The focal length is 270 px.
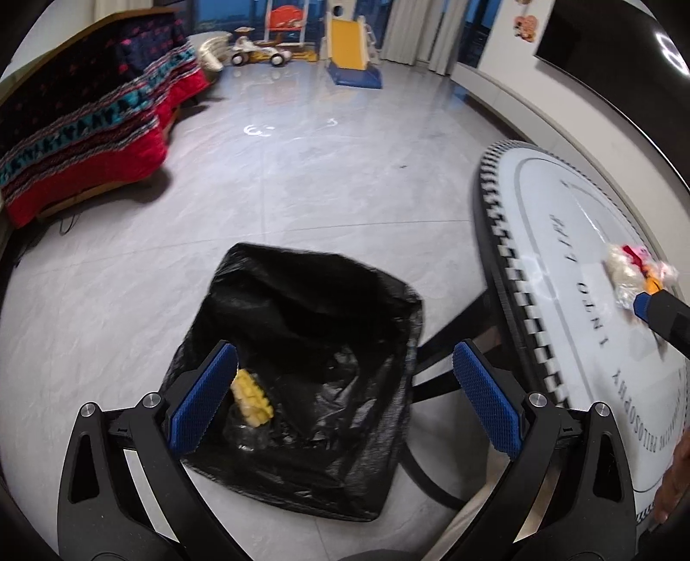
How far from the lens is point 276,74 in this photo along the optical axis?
160.7 cm

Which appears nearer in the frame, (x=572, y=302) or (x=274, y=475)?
(x=572, y=302)

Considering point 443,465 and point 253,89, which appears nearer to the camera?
point 443,465

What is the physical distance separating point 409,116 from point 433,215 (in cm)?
91.6

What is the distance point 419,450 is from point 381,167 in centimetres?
94.8

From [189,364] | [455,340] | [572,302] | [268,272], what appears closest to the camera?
[572,302]

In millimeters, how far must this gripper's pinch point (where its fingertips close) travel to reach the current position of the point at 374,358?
349

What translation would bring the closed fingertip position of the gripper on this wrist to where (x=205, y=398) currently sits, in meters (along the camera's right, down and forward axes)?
(-0.048, 0.006, -0.056)

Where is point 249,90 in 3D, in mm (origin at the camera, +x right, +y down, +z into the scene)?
(-632, -1215, 1346)

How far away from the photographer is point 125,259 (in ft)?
1.909

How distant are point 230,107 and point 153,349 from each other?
4.343 feet

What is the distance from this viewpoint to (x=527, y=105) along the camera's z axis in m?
1.222

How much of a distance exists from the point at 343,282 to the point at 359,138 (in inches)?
36.52

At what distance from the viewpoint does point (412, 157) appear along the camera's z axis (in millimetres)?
1074

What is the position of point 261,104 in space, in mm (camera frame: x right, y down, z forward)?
(-475, -958, 1209)

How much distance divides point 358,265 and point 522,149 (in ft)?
1.282

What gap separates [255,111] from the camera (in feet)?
3.752

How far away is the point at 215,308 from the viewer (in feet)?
1.223

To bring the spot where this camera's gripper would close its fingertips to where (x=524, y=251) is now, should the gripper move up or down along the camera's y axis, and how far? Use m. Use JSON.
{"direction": "up", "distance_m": 0.059}

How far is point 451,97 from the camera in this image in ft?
6.387

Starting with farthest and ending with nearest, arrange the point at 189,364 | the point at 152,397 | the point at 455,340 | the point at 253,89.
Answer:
the point at 253,89
the point at 189,364
the point at 455,340
the point at 152,397

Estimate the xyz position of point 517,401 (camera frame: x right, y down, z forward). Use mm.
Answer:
(53, 39, 63)

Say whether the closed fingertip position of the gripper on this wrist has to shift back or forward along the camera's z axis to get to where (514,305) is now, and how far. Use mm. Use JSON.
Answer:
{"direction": "forward", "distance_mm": 49}

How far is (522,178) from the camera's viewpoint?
30.7cm

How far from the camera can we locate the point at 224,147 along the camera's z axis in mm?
922

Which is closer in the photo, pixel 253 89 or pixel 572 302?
pixel 572 302

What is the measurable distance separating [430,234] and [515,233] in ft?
1.964
